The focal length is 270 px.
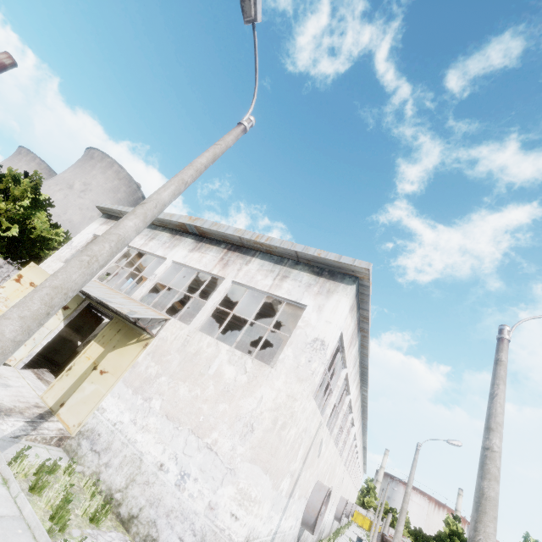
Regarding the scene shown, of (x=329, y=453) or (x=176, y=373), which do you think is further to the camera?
(x=329, y=453)

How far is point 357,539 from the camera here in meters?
33.7

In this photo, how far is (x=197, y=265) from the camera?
43.5 feet

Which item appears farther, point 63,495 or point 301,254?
point 301,254

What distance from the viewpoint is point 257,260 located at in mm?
12422

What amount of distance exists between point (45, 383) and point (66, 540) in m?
10.4

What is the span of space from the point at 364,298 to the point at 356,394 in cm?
977

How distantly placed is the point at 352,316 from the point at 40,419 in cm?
1182

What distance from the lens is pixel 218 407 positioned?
28.0ft

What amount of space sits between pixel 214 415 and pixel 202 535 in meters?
2.67

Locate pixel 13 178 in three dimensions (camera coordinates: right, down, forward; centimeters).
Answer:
(-1875, -676, 1977)

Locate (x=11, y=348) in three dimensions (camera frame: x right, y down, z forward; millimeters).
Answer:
(-3407, 1017, 3557)

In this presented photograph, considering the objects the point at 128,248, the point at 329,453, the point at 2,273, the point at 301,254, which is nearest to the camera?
the point at 301,254

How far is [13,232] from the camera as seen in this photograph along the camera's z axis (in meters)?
20.0

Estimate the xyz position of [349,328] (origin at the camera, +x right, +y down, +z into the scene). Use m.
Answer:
(3.24, 2.36, 11.21)

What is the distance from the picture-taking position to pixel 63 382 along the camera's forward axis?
10711mm

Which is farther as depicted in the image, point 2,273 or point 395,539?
point 2,273

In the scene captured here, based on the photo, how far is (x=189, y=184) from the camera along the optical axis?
210 inches

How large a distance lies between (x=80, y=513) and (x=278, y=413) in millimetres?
5282

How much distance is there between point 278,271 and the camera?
11664mm

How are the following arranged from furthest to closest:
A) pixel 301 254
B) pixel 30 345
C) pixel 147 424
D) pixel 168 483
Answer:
pixel 30 345 → pixel 301 254 → pixel 147 424 → pixel 168 483

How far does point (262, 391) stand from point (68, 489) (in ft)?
18.3

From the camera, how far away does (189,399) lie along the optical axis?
353 inches
